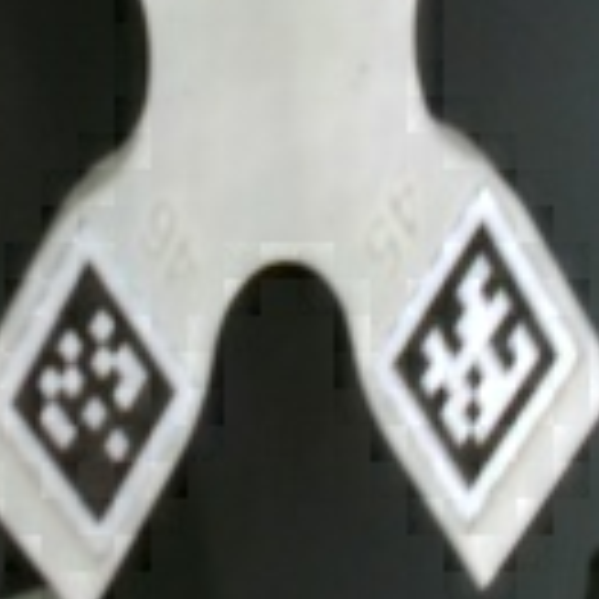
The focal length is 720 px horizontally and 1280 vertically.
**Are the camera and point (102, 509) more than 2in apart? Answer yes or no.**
Yes

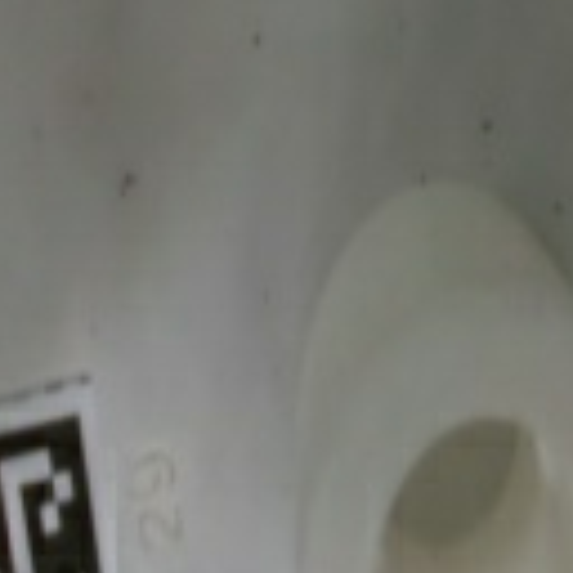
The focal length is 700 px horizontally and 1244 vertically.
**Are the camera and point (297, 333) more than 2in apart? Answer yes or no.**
Yes

